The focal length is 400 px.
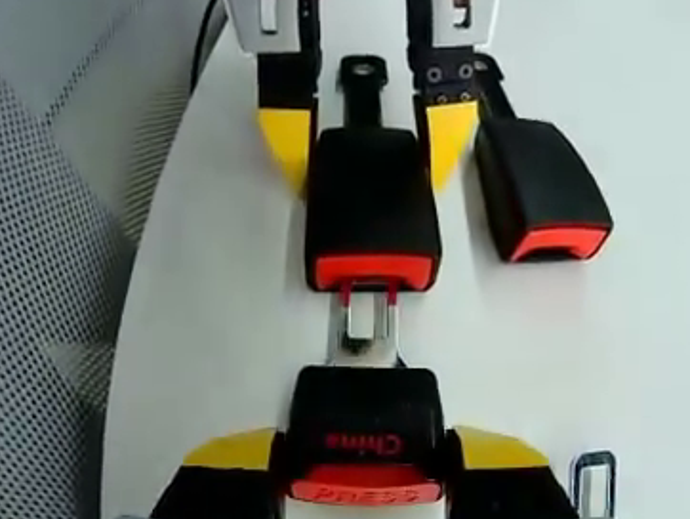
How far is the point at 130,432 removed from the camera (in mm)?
130

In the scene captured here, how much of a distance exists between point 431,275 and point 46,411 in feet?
0.557

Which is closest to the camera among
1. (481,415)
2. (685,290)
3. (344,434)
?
(344,434)

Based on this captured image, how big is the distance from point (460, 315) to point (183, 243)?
123 mm

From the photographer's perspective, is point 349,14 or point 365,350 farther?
point 349,14

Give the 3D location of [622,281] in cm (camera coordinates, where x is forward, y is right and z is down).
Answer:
(16.8, 13.8, 1.0)

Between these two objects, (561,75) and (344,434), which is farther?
(561,75)

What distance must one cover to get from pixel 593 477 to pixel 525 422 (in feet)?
0.136

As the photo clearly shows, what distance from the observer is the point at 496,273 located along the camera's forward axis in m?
0.168

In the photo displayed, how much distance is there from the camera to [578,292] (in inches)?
6.46

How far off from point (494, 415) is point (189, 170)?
7.08 inches

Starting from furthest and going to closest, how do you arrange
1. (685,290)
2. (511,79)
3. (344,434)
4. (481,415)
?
(511,79) > (685,290) > (481,415) > (344,434)

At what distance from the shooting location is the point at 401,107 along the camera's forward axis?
0.218m

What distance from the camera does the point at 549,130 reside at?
0.173 meters

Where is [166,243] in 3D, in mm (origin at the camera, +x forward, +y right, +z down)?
(171, -81, -8)

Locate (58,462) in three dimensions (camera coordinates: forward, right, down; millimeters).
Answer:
(123, -122, 86)

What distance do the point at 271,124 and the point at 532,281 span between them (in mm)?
129

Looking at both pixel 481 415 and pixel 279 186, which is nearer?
pixel 481 415

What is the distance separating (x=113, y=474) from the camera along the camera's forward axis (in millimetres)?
121

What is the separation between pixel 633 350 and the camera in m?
0.150

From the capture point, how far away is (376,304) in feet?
0.495

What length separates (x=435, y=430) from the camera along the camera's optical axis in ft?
0.376

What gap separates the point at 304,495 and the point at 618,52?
0.421 metres
